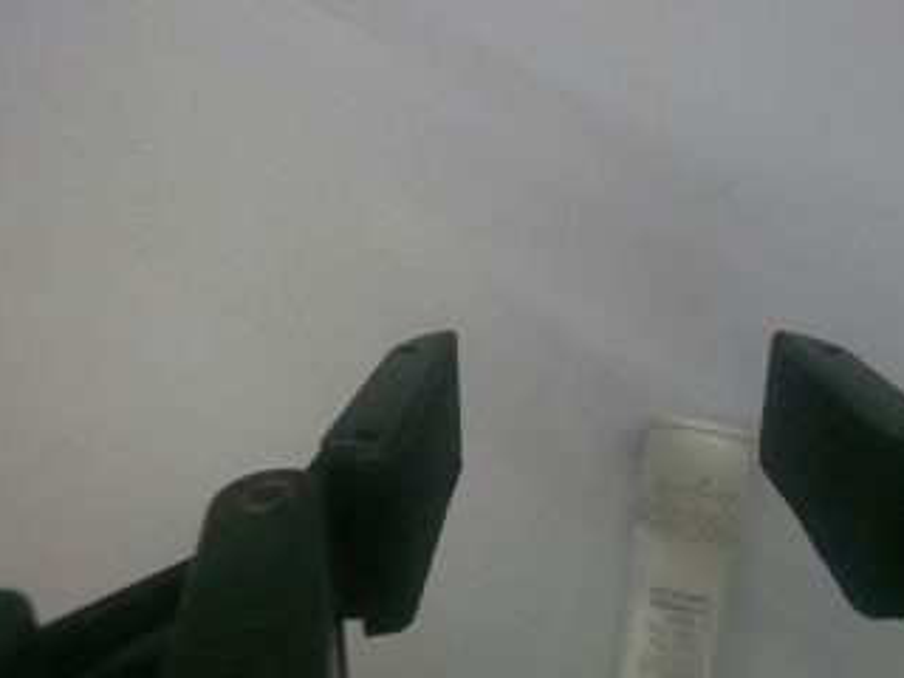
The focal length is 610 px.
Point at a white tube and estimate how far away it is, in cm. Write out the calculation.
Pixel: (685, 555)
Endpoints: (632, 544), (733, 559)
Size in pixels = sqrt((733 - 632)^2 + (559 - 544)^2) = 102 px
Physical size ≈ 2.2 cm
Depth = focal length * physical size / size in pixels = 610 * 2.2 / 102 = 13.2 cm
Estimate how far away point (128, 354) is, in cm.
16.5
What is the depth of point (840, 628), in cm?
14.7
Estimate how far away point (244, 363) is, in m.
0.162
